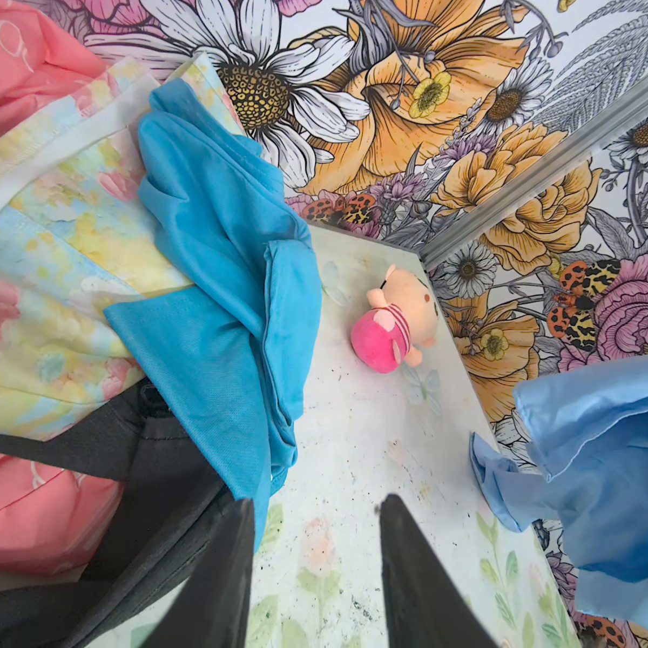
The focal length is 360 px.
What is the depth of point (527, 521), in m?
0.53
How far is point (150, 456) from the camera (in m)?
0.25
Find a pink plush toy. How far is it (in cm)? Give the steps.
Position in the image: (399, 325)
Endpoints: (367, 364), (424, 284)
Apparent size = sqrt((424 - 367)**2 + (364 - 284)**2) = 98 px
Real size ~ 15.5 cm
Depth = focal length * real size / apparent size = 360 * 15.5 / 98 = 56.9 cm
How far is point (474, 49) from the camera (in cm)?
46.7
